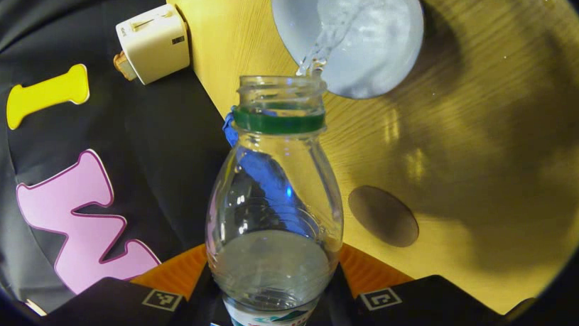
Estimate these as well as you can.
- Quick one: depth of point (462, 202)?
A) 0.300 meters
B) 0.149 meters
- B)
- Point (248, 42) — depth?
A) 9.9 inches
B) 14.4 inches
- A)
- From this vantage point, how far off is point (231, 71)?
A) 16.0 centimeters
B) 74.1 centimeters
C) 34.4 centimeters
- C)
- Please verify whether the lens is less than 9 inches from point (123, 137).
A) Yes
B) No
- B)
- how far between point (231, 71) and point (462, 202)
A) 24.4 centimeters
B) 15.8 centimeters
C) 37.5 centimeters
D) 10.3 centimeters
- C)
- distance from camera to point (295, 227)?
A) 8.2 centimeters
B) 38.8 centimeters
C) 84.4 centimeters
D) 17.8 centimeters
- A)
